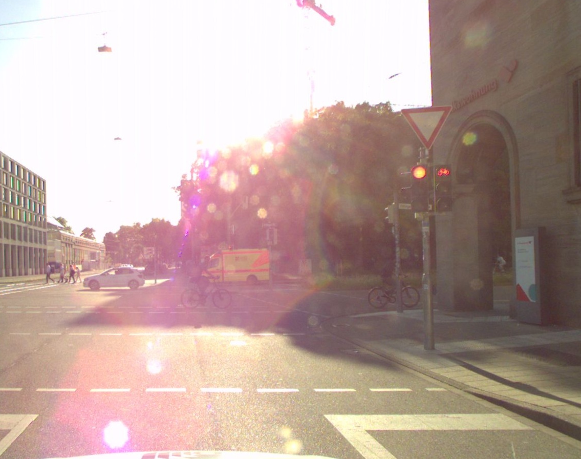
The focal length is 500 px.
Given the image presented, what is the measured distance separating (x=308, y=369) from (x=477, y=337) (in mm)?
3918

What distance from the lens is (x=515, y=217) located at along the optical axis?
1246 centimetres

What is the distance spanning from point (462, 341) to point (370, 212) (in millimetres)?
36806

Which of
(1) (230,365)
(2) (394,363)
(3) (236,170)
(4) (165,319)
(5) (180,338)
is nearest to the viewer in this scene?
(1) (230,365)

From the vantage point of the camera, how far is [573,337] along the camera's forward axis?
965 centimetres

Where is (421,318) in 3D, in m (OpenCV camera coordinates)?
(3.02, 2.21, 13.29)

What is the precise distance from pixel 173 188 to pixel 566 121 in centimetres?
4401

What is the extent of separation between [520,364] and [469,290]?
7.35m

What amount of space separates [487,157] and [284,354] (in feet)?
31.1

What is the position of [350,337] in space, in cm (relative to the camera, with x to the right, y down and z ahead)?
(114, 226, 1094)

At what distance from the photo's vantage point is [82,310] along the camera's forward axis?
15661mm

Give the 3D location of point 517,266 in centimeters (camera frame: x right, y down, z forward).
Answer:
(452, 80, 1180)

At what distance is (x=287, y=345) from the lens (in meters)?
9.88

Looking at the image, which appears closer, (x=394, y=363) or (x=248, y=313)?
(x=394, y=363)

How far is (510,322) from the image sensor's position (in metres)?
11.7

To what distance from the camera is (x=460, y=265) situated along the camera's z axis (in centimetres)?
1494

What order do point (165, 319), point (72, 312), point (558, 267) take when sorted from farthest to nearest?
point (72, 312) → point (165, 319) → point (558, 267)

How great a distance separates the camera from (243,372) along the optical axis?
7.18 meters

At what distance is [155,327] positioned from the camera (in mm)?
11889

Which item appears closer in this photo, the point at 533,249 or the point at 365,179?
the point at 533,249

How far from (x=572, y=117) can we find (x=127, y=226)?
72106 millimetres

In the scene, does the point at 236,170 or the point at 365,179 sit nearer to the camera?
the point at 236,170

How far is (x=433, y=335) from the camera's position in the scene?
34.9 ft
